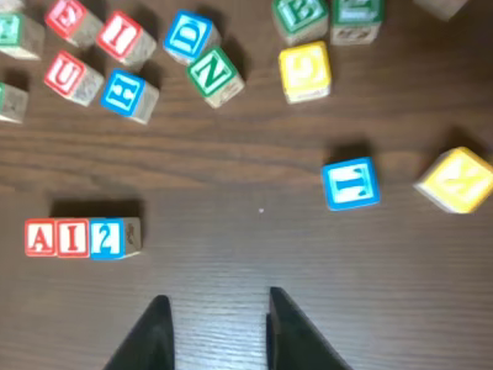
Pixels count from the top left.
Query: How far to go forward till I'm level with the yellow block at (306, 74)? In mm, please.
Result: 203 millimeters.
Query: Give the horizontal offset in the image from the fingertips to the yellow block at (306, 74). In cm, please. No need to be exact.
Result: Right by 6 centimeters.
